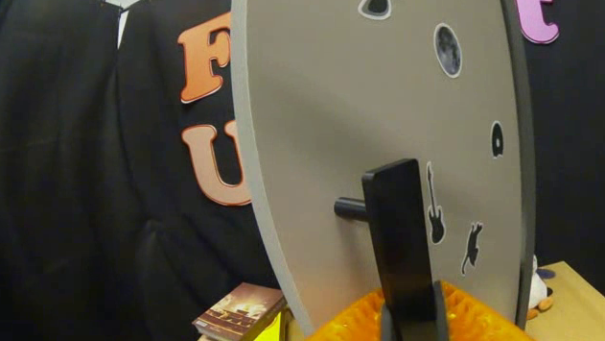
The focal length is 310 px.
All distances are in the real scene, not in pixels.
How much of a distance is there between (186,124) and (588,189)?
1.284m

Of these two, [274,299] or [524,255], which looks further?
[274,299]

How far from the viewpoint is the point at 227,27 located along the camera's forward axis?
0.852 metres

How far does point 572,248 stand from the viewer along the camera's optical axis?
70.2cm

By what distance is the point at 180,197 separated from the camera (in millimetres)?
1037

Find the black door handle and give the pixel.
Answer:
(402, 259)

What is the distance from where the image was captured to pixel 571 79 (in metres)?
0.612

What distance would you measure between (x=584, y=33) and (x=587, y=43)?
41 mm

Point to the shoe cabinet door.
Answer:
(354, 85)

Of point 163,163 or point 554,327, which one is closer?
point 554,327

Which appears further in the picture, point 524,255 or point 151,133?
point 151,133

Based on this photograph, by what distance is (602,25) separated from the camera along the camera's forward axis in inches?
20.69

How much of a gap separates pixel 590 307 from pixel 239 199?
3.383 feet

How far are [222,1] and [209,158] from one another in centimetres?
56.7

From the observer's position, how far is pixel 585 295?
50.6 centimetres

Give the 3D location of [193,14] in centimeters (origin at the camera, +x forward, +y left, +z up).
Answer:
(91.5, 43.0, 57.1)

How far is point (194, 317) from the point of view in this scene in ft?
3.555

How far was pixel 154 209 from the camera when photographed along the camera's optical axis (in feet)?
3.522

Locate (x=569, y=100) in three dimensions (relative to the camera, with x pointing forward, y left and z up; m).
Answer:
(0.629, -0.731, 0.232)
